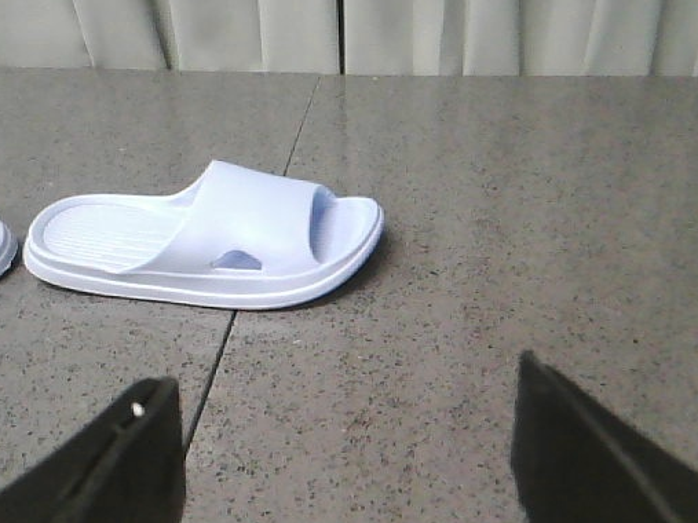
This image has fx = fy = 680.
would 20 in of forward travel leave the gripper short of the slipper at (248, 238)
no
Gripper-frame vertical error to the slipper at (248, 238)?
3.0 in down
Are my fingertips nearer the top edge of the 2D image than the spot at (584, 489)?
yes
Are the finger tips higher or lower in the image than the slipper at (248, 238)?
lower
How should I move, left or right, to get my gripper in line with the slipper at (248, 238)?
left
